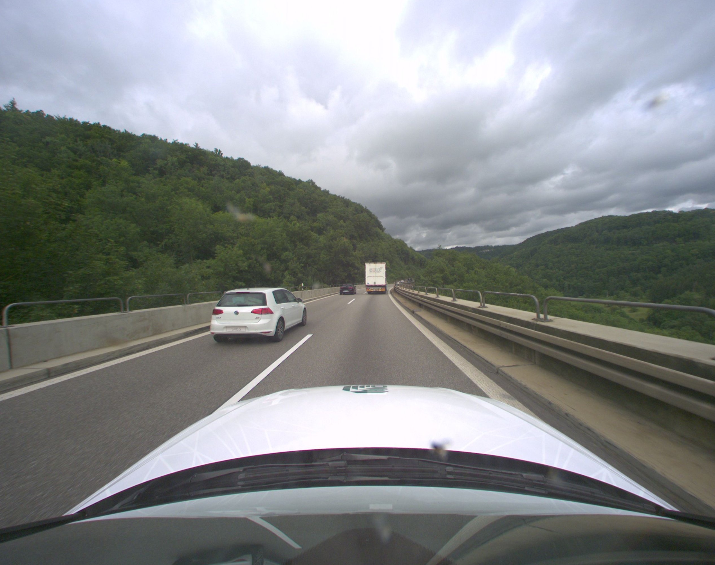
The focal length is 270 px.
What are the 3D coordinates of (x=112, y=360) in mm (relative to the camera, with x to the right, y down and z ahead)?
(-5030, 1580, 5678)

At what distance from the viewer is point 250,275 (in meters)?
50.0

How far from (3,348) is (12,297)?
23.4 ft

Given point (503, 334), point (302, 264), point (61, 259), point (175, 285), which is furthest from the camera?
point (302, 264)

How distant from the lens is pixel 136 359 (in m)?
5.85

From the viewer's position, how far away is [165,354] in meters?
6.13

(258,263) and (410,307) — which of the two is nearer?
(410,307)

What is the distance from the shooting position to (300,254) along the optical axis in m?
62.3

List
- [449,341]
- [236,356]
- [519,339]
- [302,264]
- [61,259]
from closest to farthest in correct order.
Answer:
1. [519,339]
2. [236,356]
3. [449,341]
4. [61,259]
5. [302,264]

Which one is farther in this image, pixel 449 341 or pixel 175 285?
pixel 175 285

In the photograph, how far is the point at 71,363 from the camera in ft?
16.8

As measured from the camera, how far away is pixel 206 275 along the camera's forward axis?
16639 millimetres

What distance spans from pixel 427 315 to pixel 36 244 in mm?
14404

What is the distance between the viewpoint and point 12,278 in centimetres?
978

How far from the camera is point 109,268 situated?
1027 centimetres

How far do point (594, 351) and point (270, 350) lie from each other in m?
5.80

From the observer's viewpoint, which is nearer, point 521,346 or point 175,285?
point 521,346

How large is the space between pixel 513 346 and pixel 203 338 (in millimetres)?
6032

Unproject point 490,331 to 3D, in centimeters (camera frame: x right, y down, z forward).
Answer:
(278, 100, 565)

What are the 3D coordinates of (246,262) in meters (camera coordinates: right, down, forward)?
(-21.30, -3.87, 52.95)

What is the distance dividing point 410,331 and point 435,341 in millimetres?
1450

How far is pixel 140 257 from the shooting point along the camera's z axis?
145 feet

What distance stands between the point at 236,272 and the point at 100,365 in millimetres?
48210
